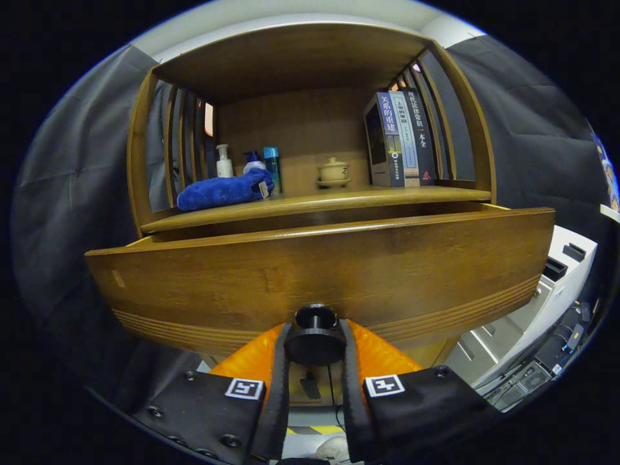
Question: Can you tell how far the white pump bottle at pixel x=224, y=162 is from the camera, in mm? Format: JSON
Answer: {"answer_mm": 555}

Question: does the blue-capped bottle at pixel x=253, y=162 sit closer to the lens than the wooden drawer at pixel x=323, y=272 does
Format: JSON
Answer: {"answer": false}

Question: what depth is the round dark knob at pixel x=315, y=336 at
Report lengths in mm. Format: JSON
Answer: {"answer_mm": 108}

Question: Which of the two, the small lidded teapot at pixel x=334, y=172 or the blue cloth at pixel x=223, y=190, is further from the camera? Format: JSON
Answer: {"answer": "small lidded teapot"}

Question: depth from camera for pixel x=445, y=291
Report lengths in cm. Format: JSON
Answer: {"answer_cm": 14.9}

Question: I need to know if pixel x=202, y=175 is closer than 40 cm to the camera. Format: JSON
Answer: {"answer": false}

